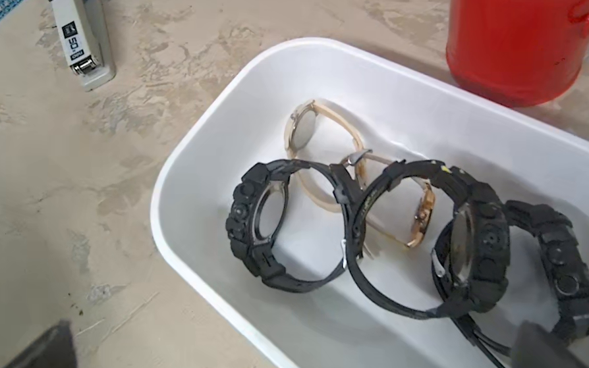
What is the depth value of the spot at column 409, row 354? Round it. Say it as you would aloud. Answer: twenty-seven centimetres
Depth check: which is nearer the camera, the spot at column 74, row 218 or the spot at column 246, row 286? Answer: the spot at column 246, row 286
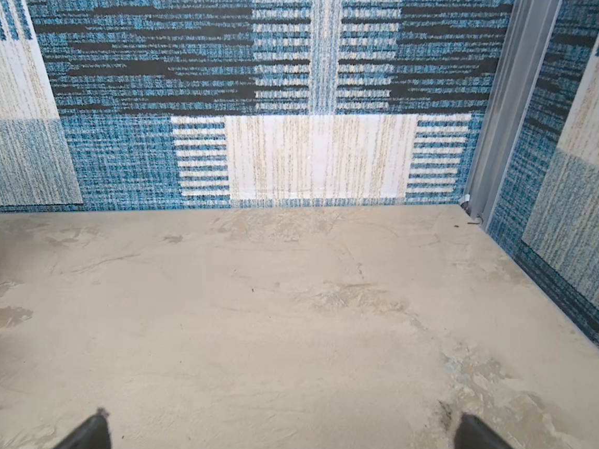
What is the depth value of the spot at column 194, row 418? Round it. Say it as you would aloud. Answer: twenty-three centimetres
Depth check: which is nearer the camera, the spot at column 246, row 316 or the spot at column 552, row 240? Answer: the spot at column 246, row 316
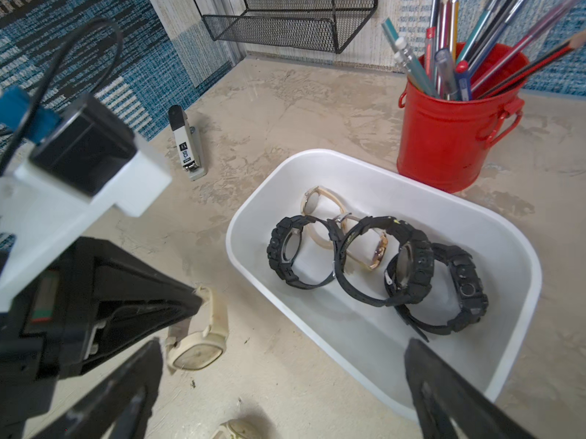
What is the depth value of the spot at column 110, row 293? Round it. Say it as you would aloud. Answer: fourteen centimetres
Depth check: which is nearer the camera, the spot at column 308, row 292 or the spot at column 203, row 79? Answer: the spot at column 308, row 292
